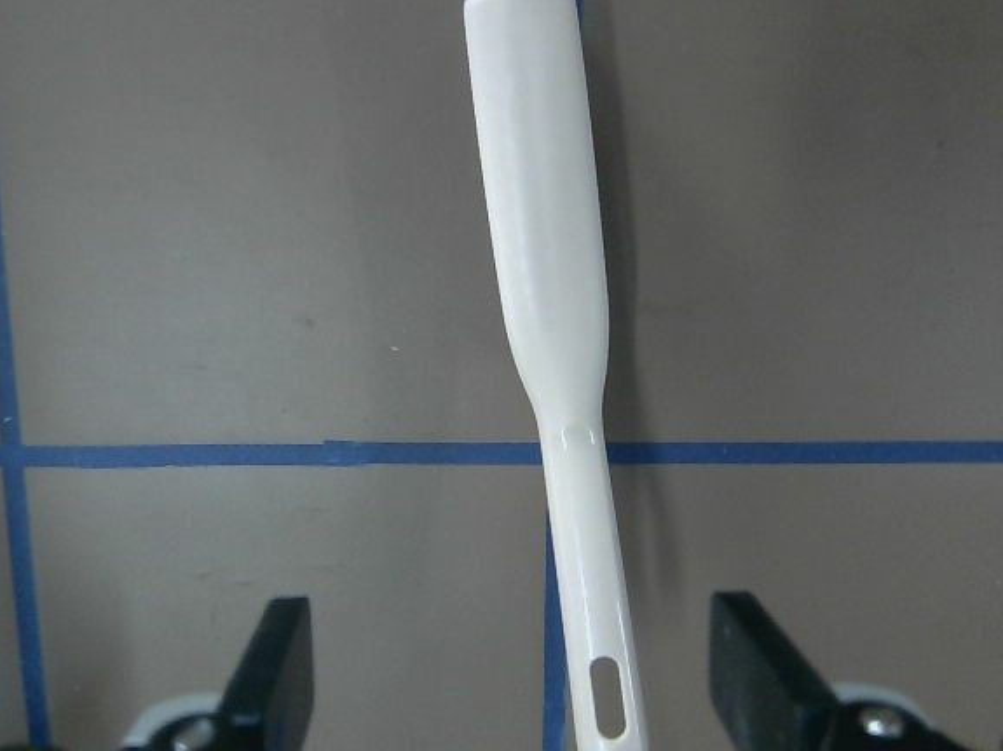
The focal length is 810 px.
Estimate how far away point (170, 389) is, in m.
0.35
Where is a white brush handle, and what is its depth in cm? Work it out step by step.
Pixel: (520, 14)
Endpoints: (518, 367), (606, 357)
Size in pixels = √((606 - 518)² + (367 - 357)²) = 89 px
Actual size ≈ 3.2 cm
Depth = focal length × actual size / size in pixels = 810 × 3.2 / 89 = 29.1 cm
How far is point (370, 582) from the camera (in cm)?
36.0
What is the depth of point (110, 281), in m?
0.34
